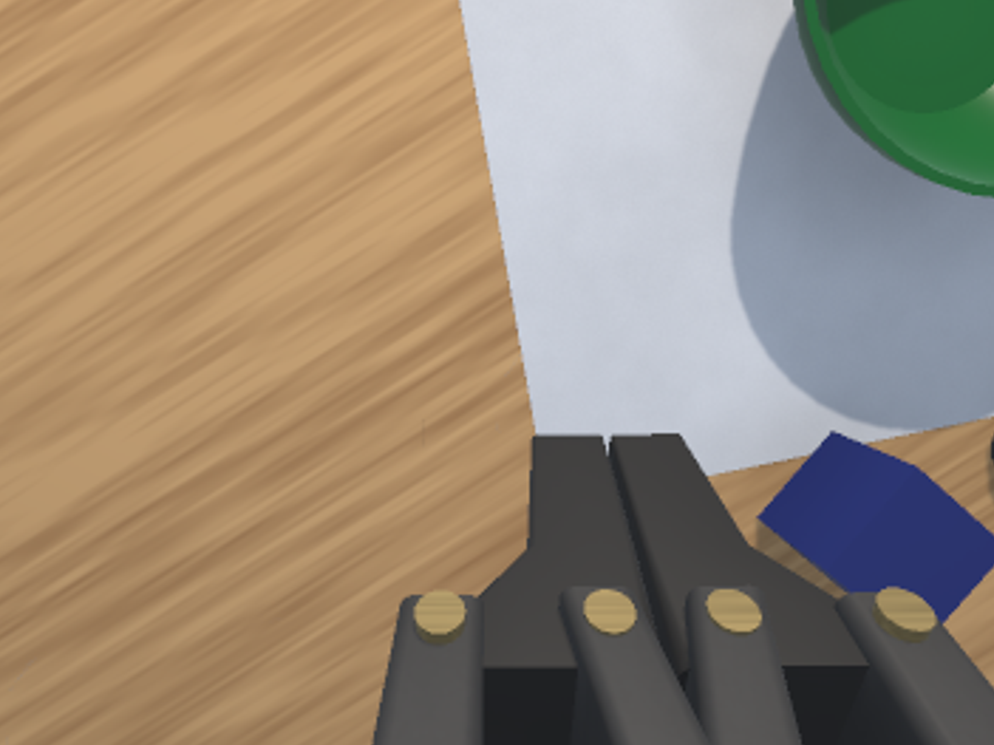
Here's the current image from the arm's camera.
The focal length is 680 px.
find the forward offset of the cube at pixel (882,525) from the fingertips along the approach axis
0.067 m
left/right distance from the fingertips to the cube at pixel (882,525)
Right by 0.096 m
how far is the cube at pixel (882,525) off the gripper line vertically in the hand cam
Down by 0.071 m
